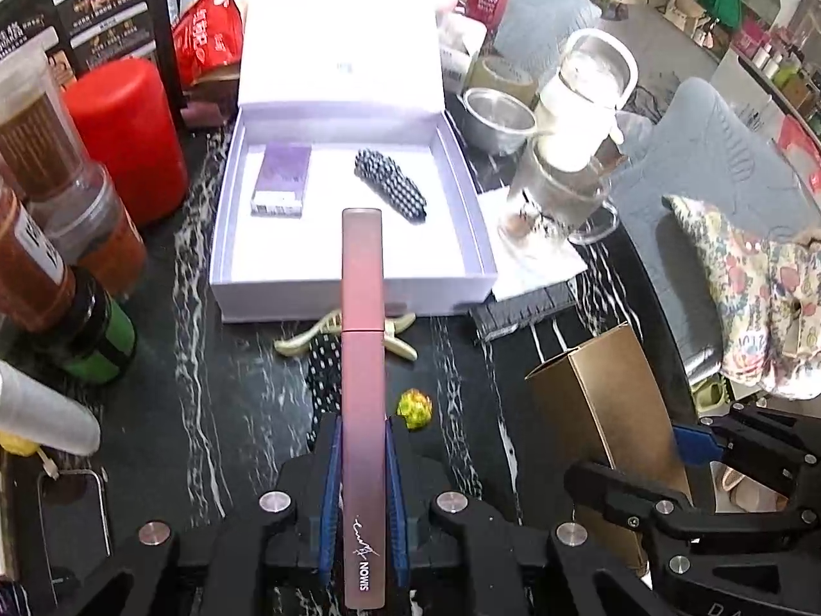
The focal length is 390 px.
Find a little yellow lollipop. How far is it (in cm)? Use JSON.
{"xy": [415, 405], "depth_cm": 27.5}
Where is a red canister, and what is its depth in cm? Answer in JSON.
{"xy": [120, 104], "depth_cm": 22.7}
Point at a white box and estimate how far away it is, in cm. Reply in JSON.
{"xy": [340, 47], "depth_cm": 35.2}
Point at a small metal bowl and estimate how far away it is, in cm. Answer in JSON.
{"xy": [505, 133], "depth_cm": 38.8}
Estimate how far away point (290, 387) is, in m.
0.295
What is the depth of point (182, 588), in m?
0.061
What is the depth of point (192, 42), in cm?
34.3
